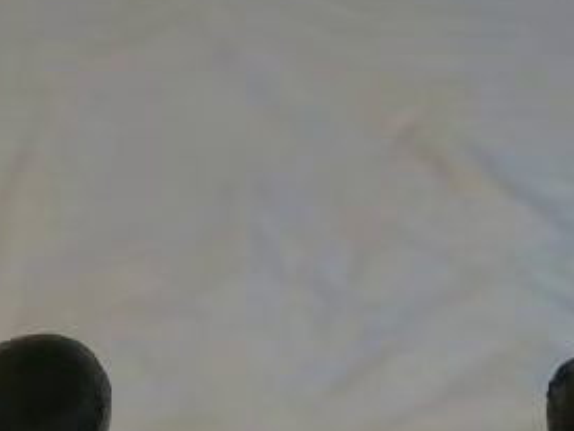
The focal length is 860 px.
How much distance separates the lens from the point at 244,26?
1.526 feet

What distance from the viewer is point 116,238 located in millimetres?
319

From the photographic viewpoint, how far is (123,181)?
0.35 m

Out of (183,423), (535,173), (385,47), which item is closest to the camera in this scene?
(183,423)

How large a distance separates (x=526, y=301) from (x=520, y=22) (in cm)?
21.6

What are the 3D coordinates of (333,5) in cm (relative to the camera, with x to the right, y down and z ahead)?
(2.5, -11.4, 48.3)

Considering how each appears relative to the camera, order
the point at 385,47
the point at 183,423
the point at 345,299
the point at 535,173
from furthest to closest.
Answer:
the point at 385,47 → the point at 535,173 → the point at 345,299 → the point at 183,423

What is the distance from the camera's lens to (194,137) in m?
0.38

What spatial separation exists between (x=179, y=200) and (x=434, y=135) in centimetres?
11.3

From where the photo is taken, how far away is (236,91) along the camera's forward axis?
1.337 ft

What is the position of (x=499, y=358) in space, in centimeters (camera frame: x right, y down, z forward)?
(6.6, 4.5, 26.5)

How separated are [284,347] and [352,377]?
2.4 cm

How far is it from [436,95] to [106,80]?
0.518ft

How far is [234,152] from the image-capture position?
0.36 metres

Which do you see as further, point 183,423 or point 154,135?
point 154,135

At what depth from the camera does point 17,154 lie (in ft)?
1.21

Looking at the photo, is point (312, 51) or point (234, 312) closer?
point (234, 312)

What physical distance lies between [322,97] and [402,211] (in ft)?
0.31

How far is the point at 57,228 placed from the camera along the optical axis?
325mm

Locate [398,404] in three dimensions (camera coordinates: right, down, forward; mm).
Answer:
(33, 56, 251)

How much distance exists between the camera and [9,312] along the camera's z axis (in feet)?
0.94

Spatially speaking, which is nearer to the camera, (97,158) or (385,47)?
(97,158)

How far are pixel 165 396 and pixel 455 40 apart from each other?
263mm
